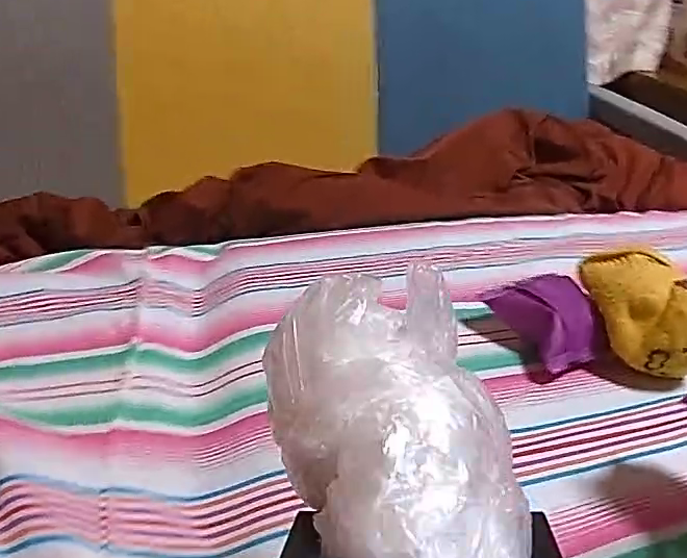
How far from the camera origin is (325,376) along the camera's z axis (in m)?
0.124

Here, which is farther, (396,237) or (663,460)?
(396,237)

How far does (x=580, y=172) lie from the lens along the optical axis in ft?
2.138

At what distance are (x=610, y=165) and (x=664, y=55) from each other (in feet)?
2.225

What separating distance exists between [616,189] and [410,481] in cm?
66.1

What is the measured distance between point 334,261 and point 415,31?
2.063 feet

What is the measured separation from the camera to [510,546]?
0.093 metres

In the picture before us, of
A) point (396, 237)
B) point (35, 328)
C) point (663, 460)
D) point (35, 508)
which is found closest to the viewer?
point (35, 508)

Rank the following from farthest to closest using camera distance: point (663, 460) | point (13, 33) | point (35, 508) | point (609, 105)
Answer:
1. point (609, 105)
2. point (13, 33)
3. point (663, 460)
4. point (35, 508)

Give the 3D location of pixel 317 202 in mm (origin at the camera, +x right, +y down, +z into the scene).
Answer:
(-19, -55, 456)

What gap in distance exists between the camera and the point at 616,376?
291 mm

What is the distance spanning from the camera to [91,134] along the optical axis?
0.857m

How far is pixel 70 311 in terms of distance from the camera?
0.350 metres

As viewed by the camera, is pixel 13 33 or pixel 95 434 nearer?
pixel 95 434

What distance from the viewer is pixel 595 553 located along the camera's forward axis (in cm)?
19.6

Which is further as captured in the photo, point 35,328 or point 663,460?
point 35,328

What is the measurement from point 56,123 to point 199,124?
0.697 feet

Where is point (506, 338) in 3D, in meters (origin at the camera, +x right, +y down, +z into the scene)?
(0.084, 0.030, 0.320)

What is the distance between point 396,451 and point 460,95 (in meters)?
0.910

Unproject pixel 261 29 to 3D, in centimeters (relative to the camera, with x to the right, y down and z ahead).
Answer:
(-12.2, -35.6, 86.0)

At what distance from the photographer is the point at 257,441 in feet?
0.838

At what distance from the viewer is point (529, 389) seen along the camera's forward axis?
284 mm

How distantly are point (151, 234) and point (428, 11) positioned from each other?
2.084 ft
